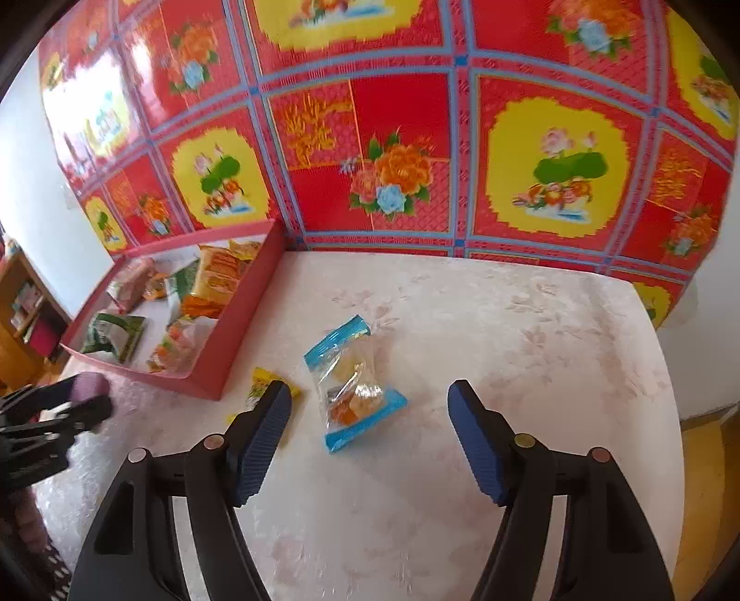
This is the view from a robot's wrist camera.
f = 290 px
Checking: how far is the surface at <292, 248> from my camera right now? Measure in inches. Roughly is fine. Looks like 11 inches.
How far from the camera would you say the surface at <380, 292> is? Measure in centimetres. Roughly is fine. Depth: 21 centimetres.
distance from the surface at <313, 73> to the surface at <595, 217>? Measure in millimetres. Just about 235 millimetres.
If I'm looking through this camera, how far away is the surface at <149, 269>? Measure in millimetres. Estimated at 252 millimetres.
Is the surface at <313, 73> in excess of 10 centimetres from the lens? Yes.
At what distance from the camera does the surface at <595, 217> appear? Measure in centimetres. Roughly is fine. 16 centimetres from the camera.
